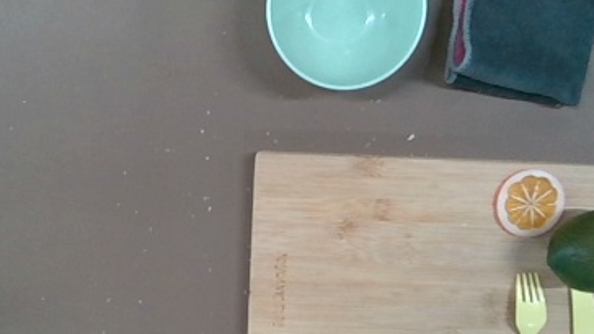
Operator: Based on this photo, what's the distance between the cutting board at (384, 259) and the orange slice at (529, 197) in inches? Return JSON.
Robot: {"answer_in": 5.1}
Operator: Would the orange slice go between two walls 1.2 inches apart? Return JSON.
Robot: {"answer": false}
